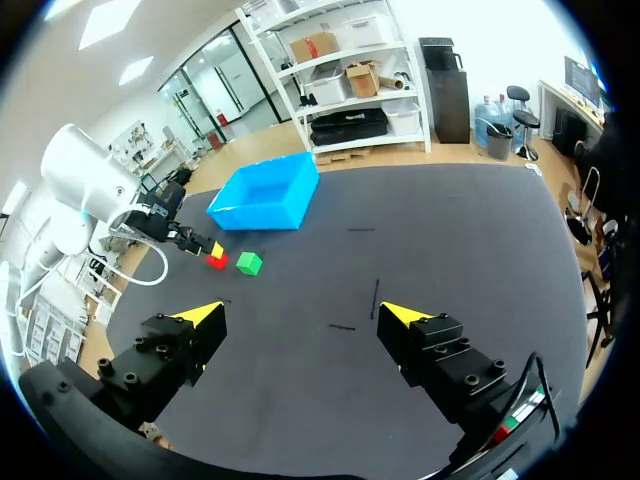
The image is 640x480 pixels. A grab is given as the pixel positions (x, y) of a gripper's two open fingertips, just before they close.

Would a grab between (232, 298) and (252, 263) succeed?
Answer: No

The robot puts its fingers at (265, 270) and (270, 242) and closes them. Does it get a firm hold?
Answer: No

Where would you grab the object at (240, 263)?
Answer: [[237, 281], [265, 250]]

